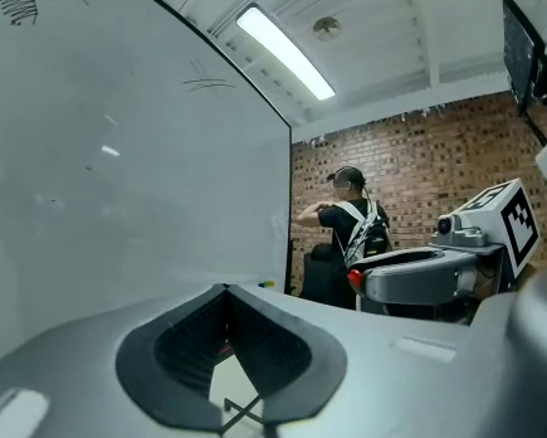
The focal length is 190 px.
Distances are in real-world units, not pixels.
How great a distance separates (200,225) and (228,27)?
188.5 centimetres

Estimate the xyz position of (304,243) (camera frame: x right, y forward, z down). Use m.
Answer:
(0.404, 2.494, 0.314)

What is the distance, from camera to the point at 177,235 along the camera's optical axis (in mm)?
359

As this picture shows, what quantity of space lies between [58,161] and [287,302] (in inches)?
12.99

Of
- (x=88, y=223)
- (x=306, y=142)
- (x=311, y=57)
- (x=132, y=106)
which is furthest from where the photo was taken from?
(x=306, y=142)

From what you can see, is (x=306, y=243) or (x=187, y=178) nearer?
(x=187, y=178)

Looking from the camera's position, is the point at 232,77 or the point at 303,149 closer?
the point at 232,77

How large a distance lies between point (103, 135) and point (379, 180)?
2324 millimetres

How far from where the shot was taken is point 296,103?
2.399 m

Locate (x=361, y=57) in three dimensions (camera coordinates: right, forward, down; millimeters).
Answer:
(1013, 1549, -1601)

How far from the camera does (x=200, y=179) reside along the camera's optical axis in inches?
16.08

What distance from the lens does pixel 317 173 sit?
8.080 feet

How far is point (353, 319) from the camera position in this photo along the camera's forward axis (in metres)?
0.066

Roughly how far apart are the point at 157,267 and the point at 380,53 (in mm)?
2487

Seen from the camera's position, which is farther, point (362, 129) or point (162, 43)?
point (362, 129)

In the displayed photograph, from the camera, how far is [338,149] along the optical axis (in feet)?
7.536

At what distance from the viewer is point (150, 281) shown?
0.303m

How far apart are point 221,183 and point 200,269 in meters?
0.227

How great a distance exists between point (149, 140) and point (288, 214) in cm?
68.4

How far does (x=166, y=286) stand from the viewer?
1.102ft

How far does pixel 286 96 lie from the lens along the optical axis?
2200 millimetres

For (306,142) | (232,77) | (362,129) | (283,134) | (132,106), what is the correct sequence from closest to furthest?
1. (132,106)
2. (232,77)
3. (283,134)
4. (362,129)
5. (306,142)

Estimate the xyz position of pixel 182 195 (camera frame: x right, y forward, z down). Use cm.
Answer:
(-18.9, 36.6, -4.7)
